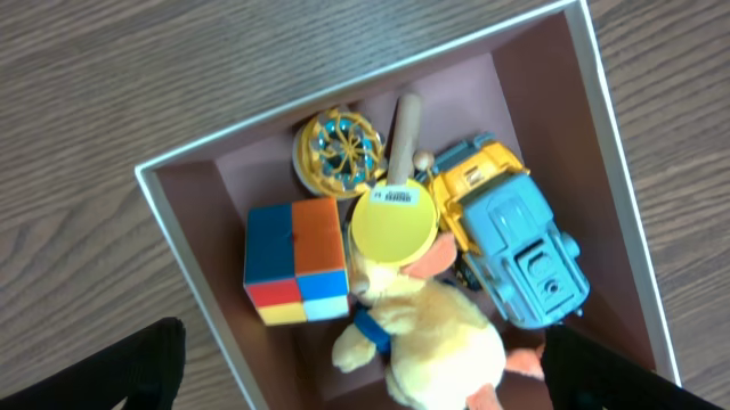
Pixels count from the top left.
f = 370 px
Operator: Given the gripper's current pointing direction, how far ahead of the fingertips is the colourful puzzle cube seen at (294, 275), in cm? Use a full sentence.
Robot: Along where the gripper points, the separation between its tips and the colourful puzzle cube seen at (294, 275) is 7.3 centimetres.
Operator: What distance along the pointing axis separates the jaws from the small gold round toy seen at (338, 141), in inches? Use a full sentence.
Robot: In the gripper's forward direction, the gap from the tips to the small gold round toy seen at (338, 141) measures 4.9 inches.
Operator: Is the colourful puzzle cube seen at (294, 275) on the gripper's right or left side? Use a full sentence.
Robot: To center on the colourful puzzle cube seen at (294, 275), the arm must translate left.
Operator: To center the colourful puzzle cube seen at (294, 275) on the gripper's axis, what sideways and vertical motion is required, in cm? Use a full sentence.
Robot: To line the gripper up with the colourful puzzle cube seen at (294, 275) in its own frame, it should move 3.3 centimetres left and 3.5 centimetres down.
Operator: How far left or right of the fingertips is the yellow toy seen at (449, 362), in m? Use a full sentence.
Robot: The sideways correction needed to align the end effector with the yellow toy seen at (449, 362) is 0.043 metres right.
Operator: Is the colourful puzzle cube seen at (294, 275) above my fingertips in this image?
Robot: Yes.
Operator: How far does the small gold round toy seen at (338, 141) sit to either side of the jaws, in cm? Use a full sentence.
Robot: The lateral shift required before the jaws line up with the small gold round toy seen at (338, 141) is 1.4 centimetres left.
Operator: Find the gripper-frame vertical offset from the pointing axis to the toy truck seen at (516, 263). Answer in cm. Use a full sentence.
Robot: The up/down offset of the toy truck seen at (516, 263) from the tool axis, in gripper coordinates, is 3.4 centimetres down.
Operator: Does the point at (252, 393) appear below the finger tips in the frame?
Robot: Yes.
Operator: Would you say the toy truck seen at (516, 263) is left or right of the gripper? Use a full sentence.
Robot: Relative to the gripper, the toy truck seen at (516, 263) is on the right.
